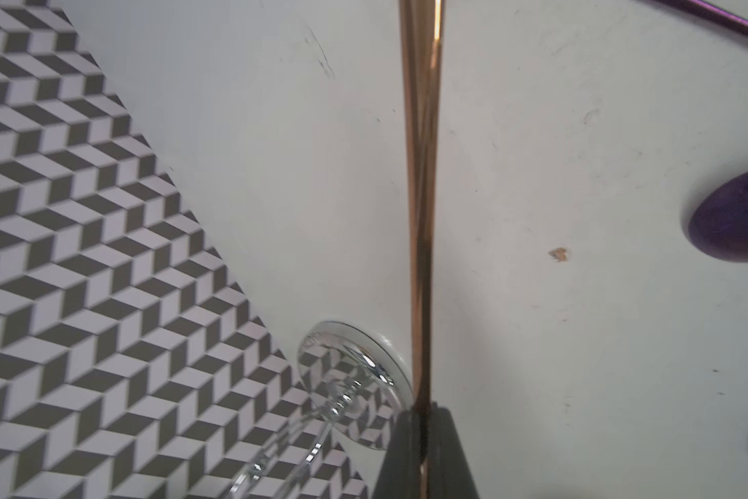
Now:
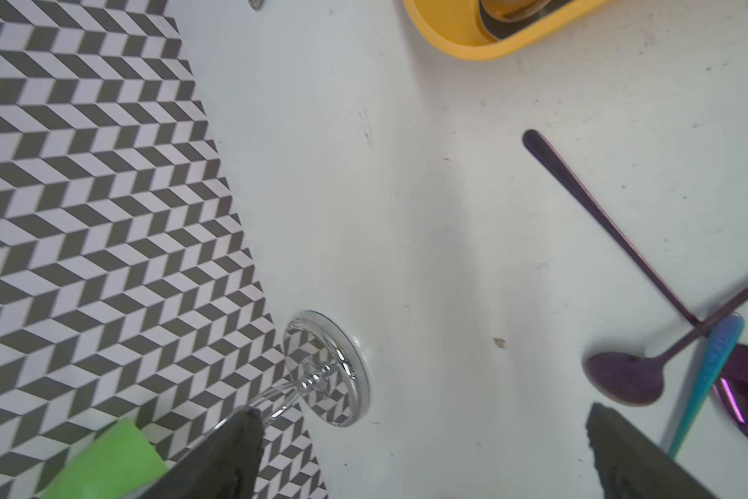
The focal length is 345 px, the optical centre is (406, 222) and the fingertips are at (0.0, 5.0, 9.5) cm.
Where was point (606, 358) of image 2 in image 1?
[719, 205]
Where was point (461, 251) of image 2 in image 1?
[476, 155]
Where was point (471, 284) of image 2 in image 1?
[500, 192]
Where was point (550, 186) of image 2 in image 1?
out of view
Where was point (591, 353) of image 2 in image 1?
[693, 207]
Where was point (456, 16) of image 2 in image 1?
out of view
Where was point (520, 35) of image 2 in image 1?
out of view
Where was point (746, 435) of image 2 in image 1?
out of view
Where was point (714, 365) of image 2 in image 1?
out of view
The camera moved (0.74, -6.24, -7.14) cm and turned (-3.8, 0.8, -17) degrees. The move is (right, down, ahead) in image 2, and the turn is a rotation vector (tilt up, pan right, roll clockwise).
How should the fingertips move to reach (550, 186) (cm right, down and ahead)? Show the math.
In image 1: out of view, so can't triangulate
Depth ~ 22.8 cm
Right of the camera = (x - centre x) * depth / focal length = (550 - 406) * 22.8 / 345 = 9.5 cm
Down from the camera = (y - centre y) * depth / focal length = (186 - 222) * 22.8 / 345 = -2.4 cm
From the fingertips = (right, down, depth) - fingertips = (9.5, -2.4, 22.8) - (0.0, 5.0, 9.5) = (9.5, -7.4, 13.3) cm
Between the fingers? no
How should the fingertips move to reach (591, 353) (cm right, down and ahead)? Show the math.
In image 1: (693, 207)
Lens distortion: small
Corrected for the turn = (693, 207) rotated by (3.8, -0.8, 17) degrees = (679, 268)
Shift in x = 679 - 591 = 88 px
Pixels from centre = 679 - 406 = 273 px
Depth = (focal length * move right - pixels from centre * move ahead) / shift = (345 * 0.74 - 273 * (-7.14)) / 88 = (255.3 - (-1949.22)) / 88 = 2204.52 / 88 = 25.1 cm
Right of the camera ~ 13.3 cm
Down from the camera ~ 8.8 cm
From the fingertips = (right, down, depth) - fingertips = (13.3, 8.8, 25.1) - (0.0, 5.0, 9.5) = (13.3, 3.8, 15.6) cm
Between the fingers? no
